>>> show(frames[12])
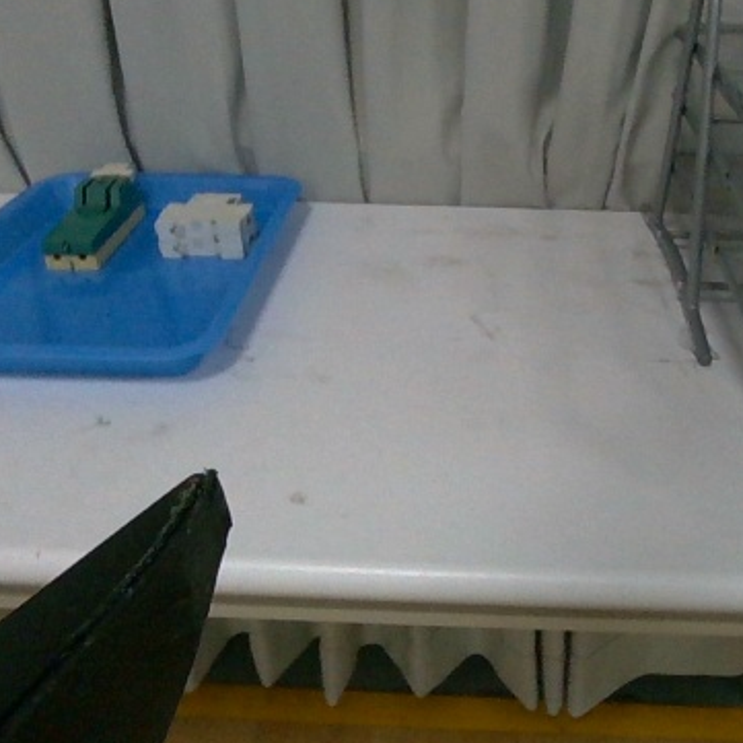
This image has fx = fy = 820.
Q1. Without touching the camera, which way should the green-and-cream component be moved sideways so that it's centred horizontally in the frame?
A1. right

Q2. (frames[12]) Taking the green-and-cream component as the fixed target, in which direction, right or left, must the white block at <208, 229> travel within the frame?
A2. left

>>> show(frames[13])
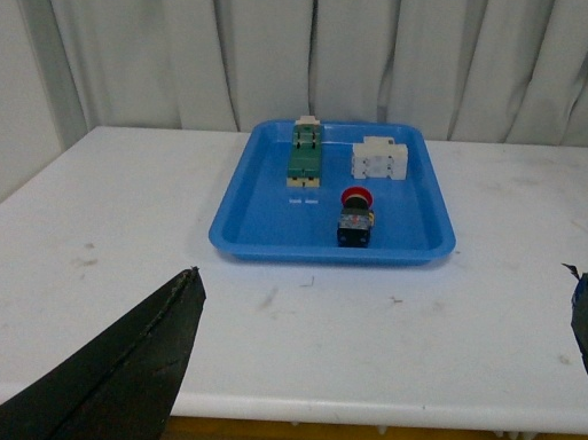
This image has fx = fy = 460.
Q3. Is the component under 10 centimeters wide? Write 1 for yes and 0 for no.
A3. 1

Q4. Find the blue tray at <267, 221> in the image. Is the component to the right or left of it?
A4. right

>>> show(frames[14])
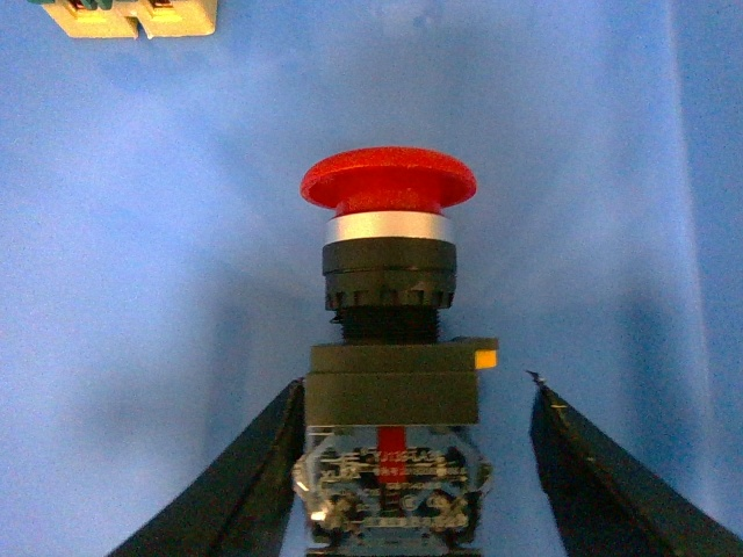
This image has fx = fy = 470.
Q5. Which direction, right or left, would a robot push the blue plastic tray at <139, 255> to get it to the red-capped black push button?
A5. right

